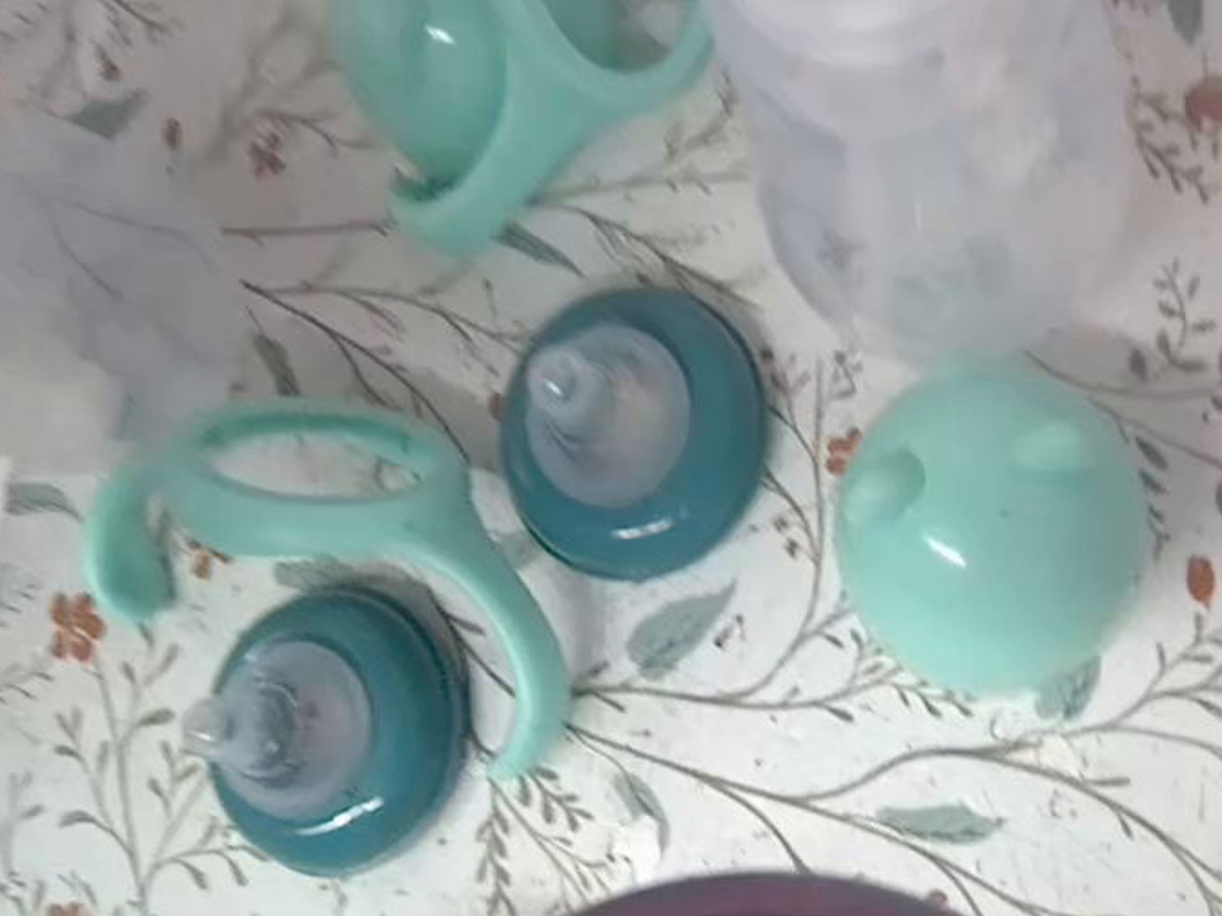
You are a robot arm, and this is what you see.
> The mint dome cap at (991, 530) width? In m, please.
It's about 0.062 m across.
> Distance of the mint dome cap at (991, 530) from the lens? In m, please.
Roughly 0.234 m.
